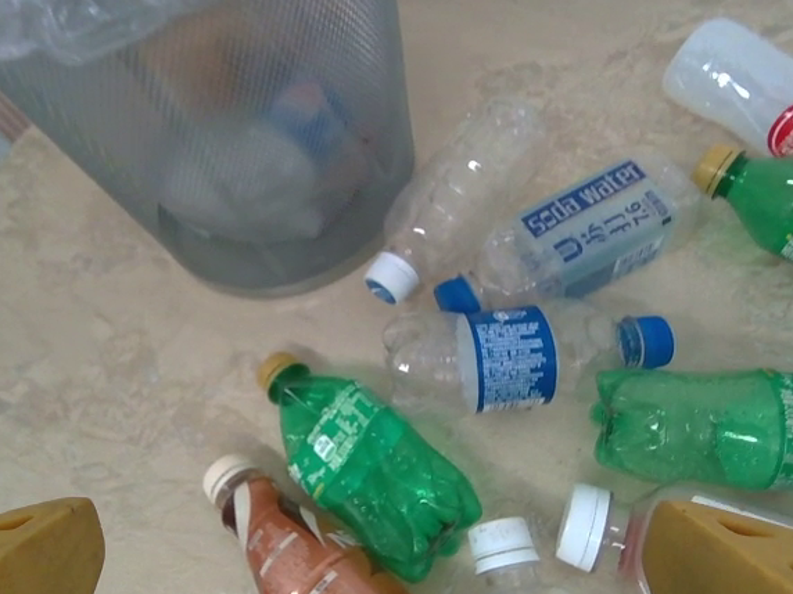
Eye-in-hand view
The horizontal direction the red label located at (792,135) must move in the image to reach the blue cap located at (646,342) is left.
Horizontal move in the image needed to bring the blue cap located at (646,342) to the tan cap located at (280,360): left.
